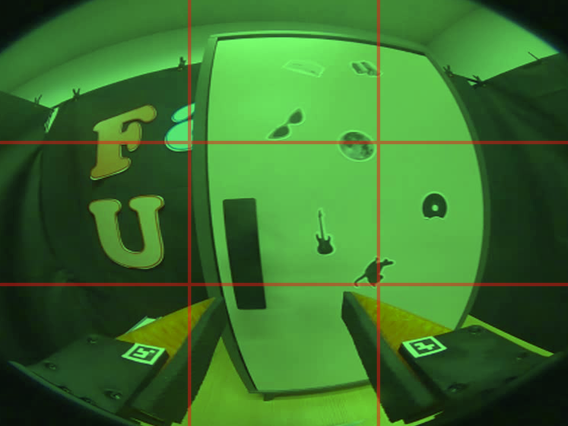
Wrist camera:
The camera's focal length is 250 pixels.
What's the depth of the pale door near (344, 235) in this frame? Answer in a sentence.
The camera is 28.0cm from the pale door near (344, 235).
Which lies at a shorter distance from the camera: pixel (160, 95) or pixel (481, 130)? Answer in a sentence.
The closer one is pixel (160, 95).
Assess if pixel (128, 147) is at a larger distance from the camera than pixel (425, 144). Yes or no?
yes
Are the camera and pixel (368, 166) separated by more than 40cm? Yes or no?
no
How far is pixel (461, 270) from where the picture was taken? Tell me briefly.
Close to 30.0cm.
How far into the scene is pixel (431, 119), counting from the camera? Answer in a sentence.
Pixel (431, 119) sits about 28.7cm away.
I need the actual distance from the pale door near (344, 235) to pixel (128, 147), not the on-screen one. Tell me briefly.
~74.5cm
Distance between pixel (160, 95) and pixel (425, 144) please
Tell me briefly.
Looks like 81.2cm.
